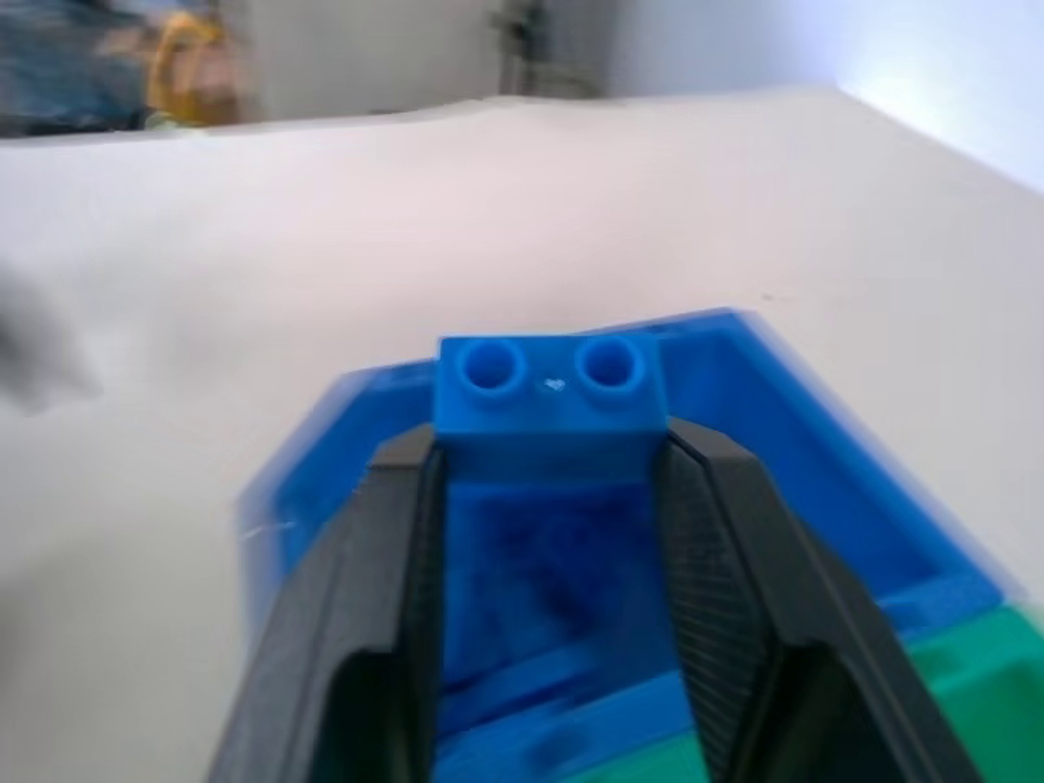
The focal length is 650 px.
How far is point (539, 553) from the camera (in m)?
0.222
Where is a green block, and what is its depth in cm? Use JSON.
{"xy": [981, 667], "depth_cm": 14.7}
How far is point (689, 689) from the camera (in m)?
0.077
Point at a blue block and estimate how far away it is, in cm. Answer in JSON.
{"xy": [530, 408], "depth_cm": 9.0}
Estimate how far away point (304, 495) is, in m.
0.201
